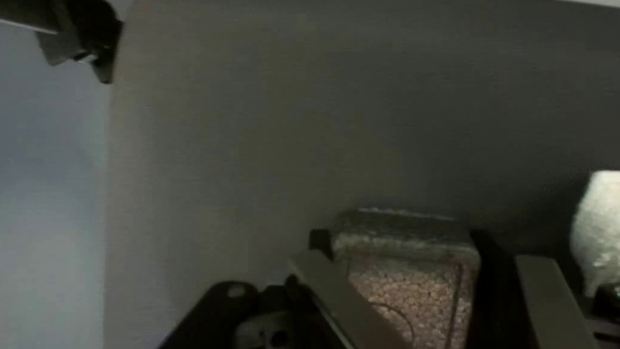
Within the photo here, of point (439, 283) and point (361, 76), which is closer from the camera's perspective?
point (439, 283)

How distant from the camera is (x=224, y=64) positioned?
197 millimetres

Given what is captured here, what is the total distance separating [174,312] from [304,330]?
143 millimetres

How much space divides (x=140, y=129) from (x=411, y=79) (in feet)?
0.419

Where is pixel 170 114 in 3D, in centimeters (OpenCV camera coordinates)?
(-6.5, -2.8, 20.8)

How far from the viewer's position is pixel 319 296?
109 mm

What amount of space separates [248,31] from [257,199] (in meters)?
0.074

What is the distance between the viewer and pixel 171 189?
217 mm

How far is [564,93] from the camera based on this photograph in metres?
0.169

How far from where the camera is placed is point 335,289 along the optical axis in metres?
0.110

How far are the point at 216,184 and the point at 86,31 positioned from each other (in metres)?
0.101

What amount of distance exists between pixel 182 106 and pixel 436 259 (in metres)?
0.131

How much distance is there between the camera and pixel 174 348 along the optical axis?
8.9 cm

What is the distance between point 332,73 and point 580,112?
0.320ft

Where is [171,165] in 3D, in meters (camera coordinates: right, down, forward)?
(-0.067, -0.004, 0.214)

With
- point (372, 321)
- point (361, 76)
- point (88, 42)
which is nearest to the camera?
point (372, 321)

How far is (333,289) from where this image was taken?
110 mm

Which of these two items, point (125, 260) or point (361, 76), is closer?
point (361, 76)

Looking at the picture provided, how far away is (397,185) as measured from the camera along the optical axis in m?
0.190

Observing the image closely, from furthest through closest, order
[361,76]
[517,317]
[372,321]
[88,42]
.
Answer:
1. [88,42]
2. [361,76]
3. [517,317]
4. [372,321]

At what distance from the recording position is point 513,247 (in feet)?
0.595

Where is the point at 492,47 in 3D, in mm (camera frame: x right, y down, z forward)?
(71, -49, 172)

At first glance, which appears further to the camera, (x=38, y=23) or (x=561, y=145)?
(x=38, y=23)
